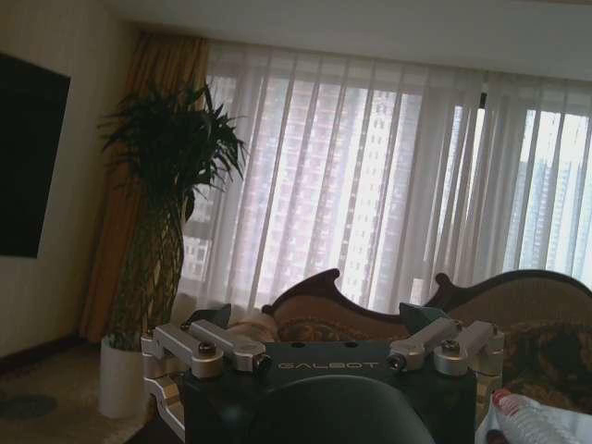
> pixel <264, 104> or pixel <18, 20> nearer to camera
pixel <18, 20>
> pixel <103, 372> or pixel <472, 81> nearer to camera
pixel <103, 372>
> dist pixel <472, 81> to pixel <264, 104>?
around 1.5 m
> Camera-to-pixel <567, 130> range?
around 2.4 m
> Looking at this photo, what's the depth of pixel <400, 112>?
around 2.5 m
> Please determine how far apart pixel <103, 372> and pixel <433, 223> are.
around 2.1 m
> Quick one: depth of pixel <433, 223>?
around 2.5 m
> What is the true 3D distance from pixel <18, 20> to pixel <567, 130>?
around 3.3 m
